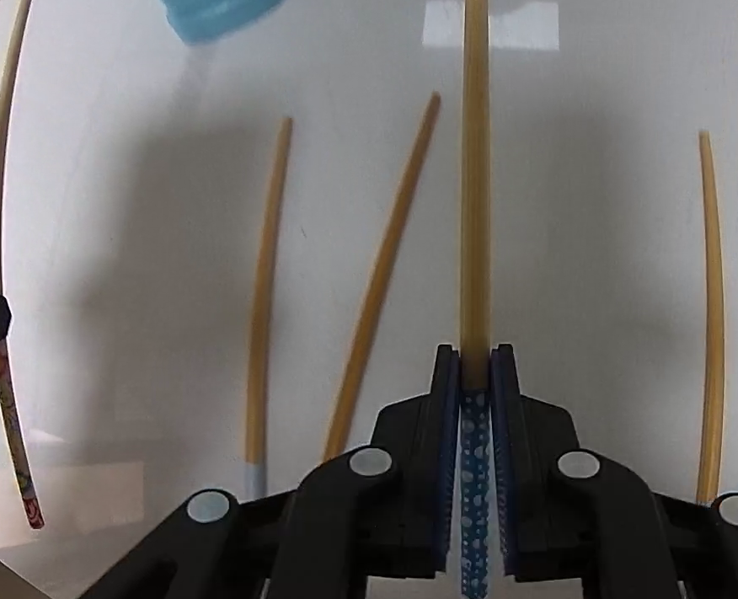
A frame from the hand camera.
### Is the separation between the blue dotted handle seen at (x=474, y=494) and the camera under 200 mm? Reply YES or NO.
YES

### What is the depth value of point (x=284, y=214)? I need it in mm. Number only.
241

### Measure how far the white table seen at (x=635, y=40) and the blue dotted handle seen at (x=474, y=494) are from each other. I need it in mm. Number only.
222

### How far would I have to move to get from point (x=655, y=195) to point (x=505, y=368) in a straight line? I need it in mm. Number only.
137

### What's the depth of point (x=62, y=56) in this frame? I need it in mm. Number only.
326

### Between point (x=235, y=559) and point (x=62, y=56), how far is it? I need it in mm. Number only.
406

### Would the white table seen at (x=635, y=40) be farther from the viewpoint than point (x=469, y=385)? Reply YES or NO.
YES

